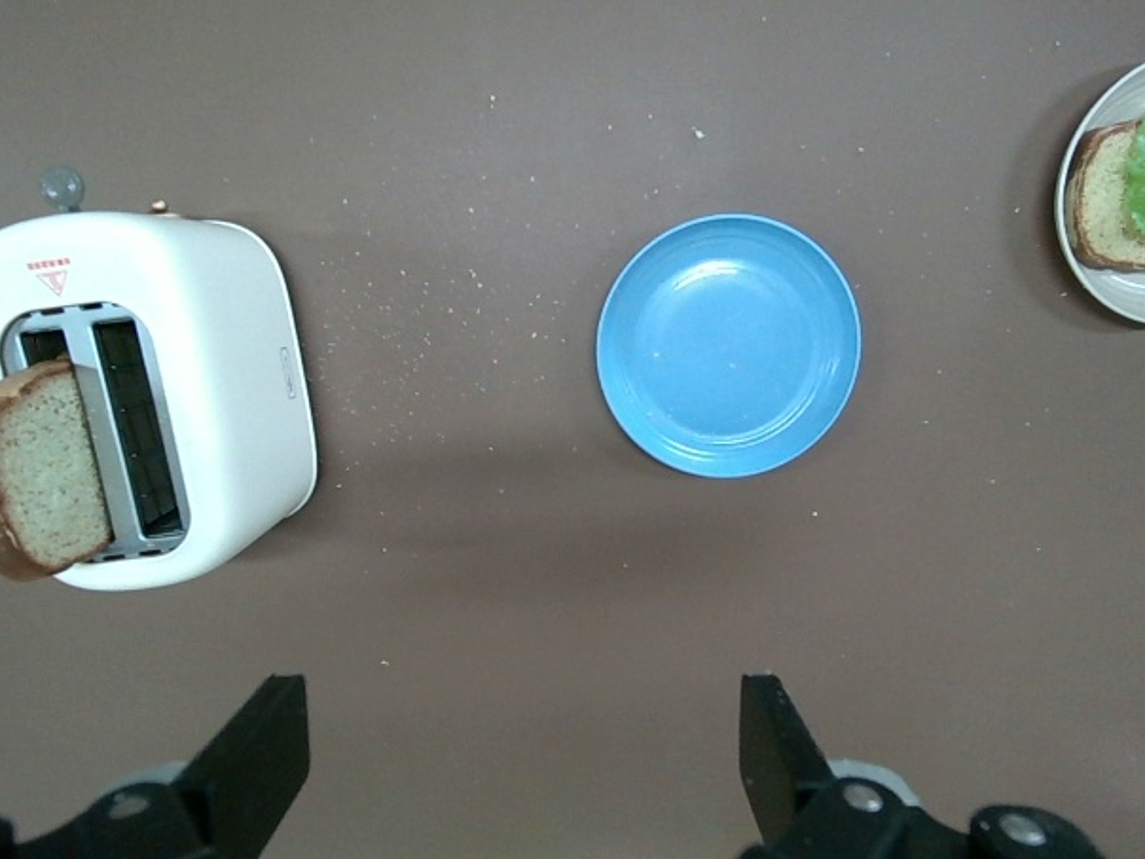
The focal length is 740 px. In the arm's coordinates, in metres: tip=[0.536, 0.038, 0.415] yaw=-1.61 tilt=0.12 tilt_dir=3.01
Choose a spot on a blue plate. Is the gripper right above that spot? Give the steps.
Blue plate: at (728, 338)
Spot straight below the gripper: (565, 382)
Gap right in the image ~ 0.127 m
Gap up in the image ~ 0.033 m
Image right, in the arm's axes = (cos(yaw), sin(yaw)) = (cos(-1.61), sin(-1.61)) = (-0.039, -0.999)
Image up, in the arm's axes = (-sin(yaw), cos(yaw)) = (0.999, -0.039)
Move = gap right * image right + gap up * image up = 0.127 * (-0.039, -0.999) + 0.033 * (0.999, -0.039) = (0.028, -0.128) m
Goal = tip + move = (0.536, 0.038) + (0.028, -0.128) = (0.564, -0.090) m
Distance to move = sqrt(0.028**2 + (-0.128)**2) = 0.131 m
Lined up (within 0.02 m)? 0.131 >= 0.02, so no
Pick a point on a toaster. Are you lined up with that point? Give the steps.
Toaster: at (169, 310)
Spot straight below the gripper: (565, 382)
Gap right in the image ~ -0.216 m
Gap up in the image ~ 0.074 m
Image right, in the arm's axes = (cos(yaw), sin(yaw)) = (cos(-1.61), sin(-1.61)) = (-0.039, -0.999)
Image up, in the arm's axes = (-sin(yaw), cos(yaw)) = (0.999, -0.039)
Move = gap right * image right + gap up * image up = -0.216 * (-0.039, -0.999) + 0.074 * (0.999, -0.039) = (0.082, 0.213) m
Goal = tip + move = (0.536, 0.038) + (0.082, 0.213) = (0.618, 0.251) m
Distance to move = sqrt(0.082**2 + 0.213**2) = 0.228 m
Lined up (within 0.02 m)? 0.228 >= 0.02, so no
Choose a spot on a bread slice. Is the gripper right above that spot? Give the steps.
Bread slice: at (33, 507)
Spot straight below the gripper: (565, 382)
Gap right in the image ~ -0.268 m
Gap up in the image ~ -0.023 m
Image right, in the arm's axes = (cos(yaw), sin(yaw)) = (cos(-1.61), sin(-1.61)) = (-0.039, -0.999)
Image up, in the arm's axes = (-sin(yaw), cos(yaw)) = (0.999, -0.039)
Move = gap right * image right + gap up * image up = -0.268 * (-0.039, -0.999) + (-0.023) * (0.999, -0.039) = (-0.013, 0.269) m
Goal = tip + move = (0.536, 0.038) + (-0.013, 0.269) = (0.523, 0.307) m
Distance to move = sqrt((-0.013)**2 + 0.269**2) = 0.269 m
Lined up (within 0.02 m)? 0.269 >= 0.02, so no
